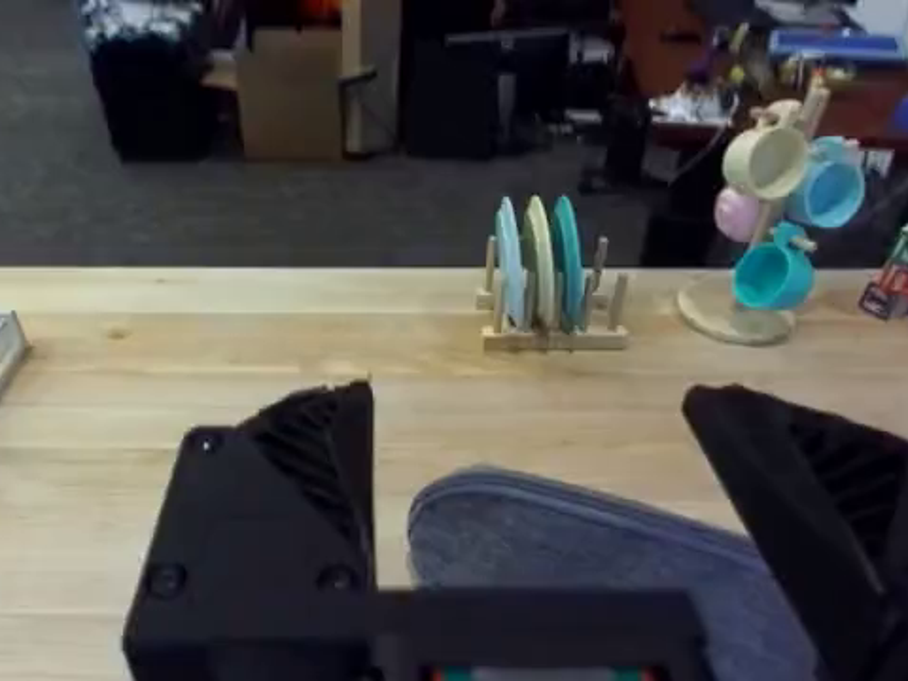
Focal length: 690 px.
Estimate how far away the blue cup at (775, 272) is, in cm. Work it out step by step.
Actual size ~ 5.9 cm
Edge pixels: (753, 246), (799, 301)
Size in the image = sqrt((799 - 753)**2 + (301 - 246)**2) = 72 px
Depth = focal length * actual size / size in the image = 690 * 5.9 / 72 = 56.5 cm
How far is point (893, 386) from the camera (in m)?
0.565
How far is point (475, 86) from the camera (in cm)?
307.4
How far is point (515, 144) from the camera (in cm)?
332.6
